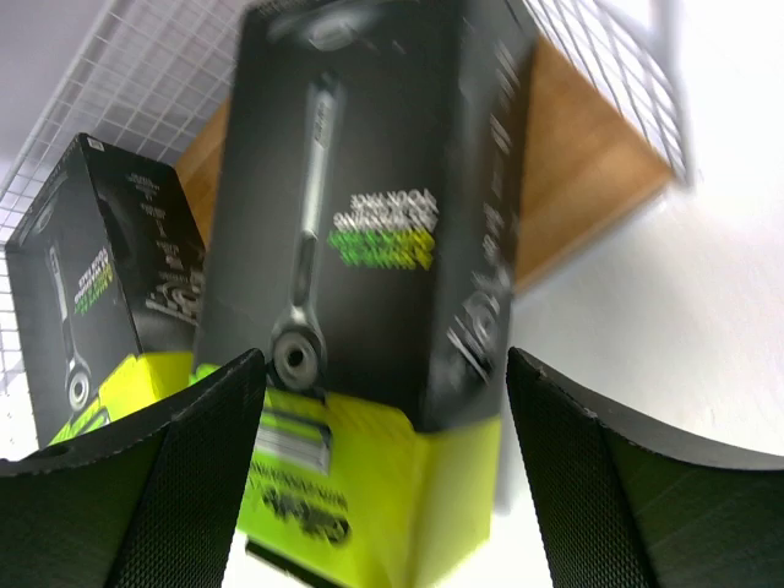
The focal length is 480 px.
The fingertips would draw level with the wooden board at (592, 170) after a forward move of 5.2 centimetres.
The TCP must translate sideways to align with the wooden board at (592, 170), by 6.9 centimetres right.
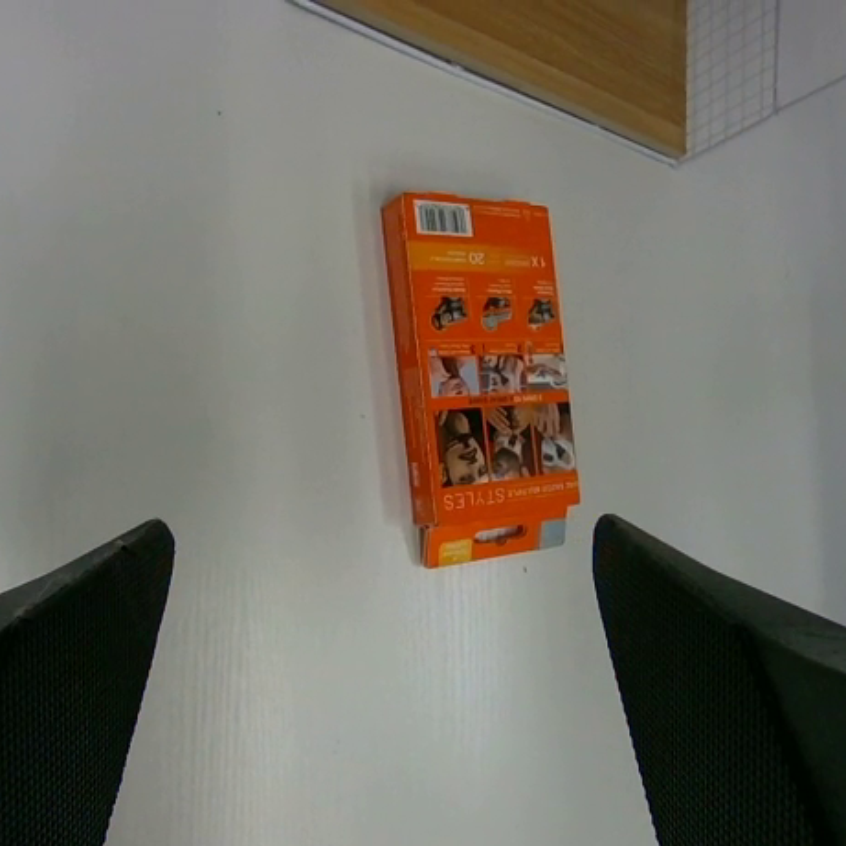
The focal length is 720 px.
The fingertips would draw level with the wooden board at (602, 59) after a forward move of 41.0 centimetres.
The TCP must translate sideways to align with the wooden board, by 14.7 centimetres right.
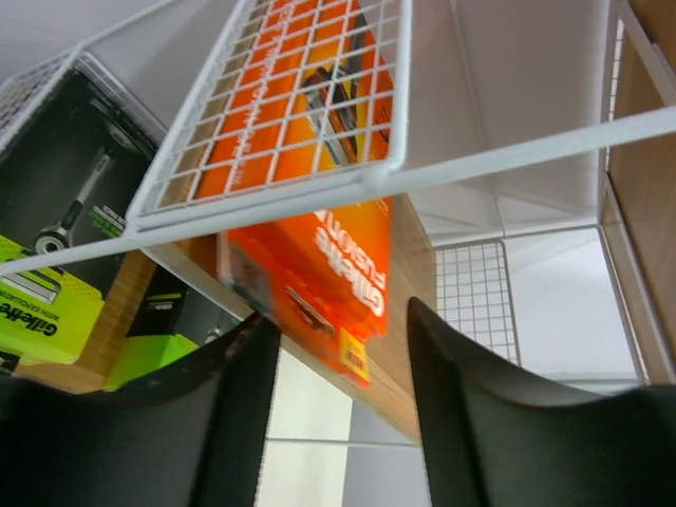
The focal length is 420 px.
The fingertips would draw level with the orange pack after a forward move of 0.6 centimetres.
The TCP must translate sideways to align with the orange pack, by 0.9 centimetres left.
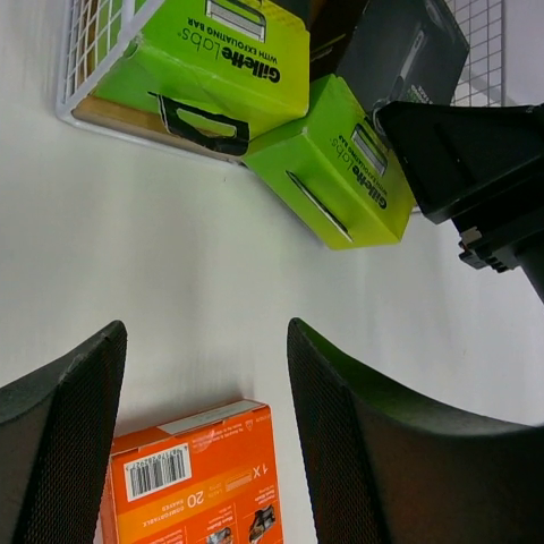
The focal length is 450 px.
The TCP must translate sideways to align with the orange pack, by 0.6 centimetres left.
